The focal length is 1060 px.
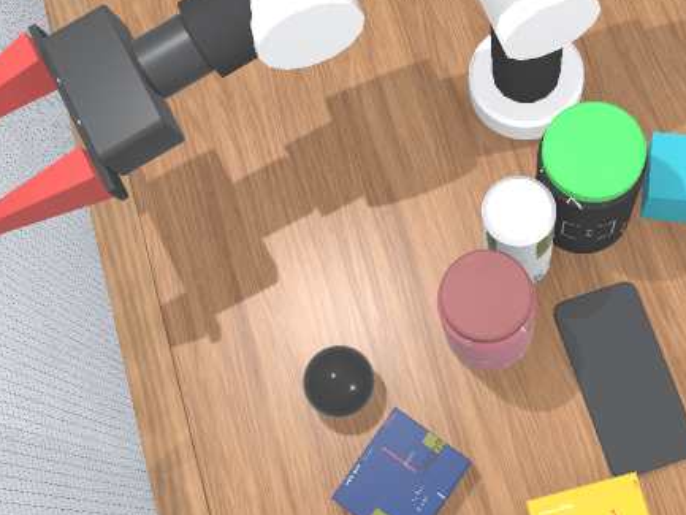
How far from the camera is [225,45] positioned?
0.689m

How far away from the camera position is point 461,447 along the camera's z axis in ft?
2.759

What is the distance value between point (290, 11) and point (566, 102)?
11.88 inches

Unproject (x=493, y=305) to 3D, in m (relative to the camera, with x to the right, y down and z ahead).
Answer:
(0.106, 0.033, 0.746)

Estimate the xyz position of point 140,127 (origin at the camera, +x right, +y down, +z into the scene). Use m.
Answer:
(-0.128, -0.083, 0.686)

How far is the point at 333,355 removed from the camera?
824mm

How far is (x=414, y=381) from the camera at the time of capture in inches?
33.89

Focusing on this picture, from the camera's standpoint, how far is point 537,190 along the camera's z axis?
749 mm

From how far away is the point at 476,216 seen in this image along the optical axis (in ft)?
2.920

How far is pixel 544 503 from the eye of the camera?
0.625 metres

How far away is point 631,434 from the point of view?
0.816m

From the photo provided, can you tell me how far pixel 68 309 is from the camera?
4.860ft

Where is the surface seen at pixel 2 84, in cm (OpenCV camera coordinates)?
(-22.3, -11.4, 71.6)
